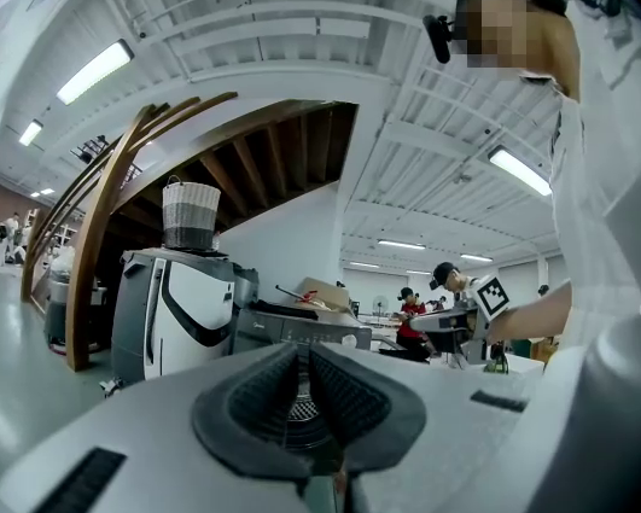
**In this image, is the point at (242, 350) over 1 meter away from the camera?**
No

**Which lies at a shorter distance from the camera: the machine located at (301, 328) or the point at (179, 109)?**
The nearer one is the machine located at (301, 328).

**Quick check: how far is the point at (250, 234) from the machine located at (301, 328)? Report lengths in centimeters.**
It's about 183.4 centimeters.

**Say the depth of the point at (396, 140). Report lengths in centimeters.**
It's 151.8 centimeters away.

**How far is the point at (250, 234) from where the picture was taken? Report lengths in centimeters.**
225.4 centimeters, roughly.

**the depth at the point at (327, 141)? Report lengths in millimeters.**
About 1654 millimeters from the camera.

